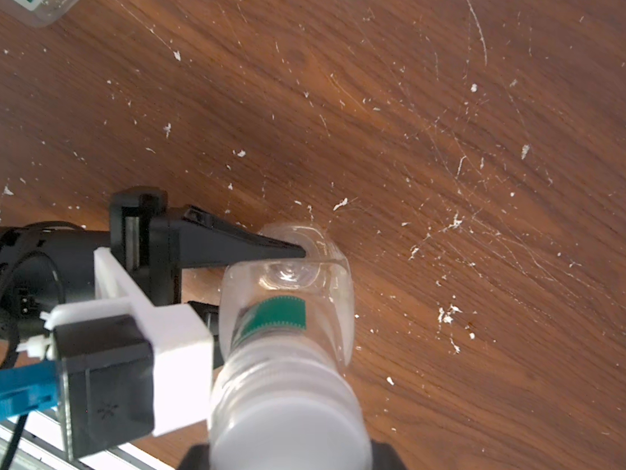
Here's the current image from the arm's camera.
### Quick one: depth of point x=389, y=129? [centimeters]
29.4 cm, roughly.

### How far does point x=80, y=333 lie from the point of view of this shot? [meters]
Somewhere near 0.109 m.

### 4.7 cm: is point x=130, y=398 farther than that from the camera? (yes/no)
yes

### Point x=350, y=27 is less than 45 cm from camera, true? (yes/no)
yes

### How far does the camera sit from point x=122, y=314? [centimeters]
12.2 cm or so.

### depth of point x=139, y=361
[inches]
Its depth is about 4.2 in.

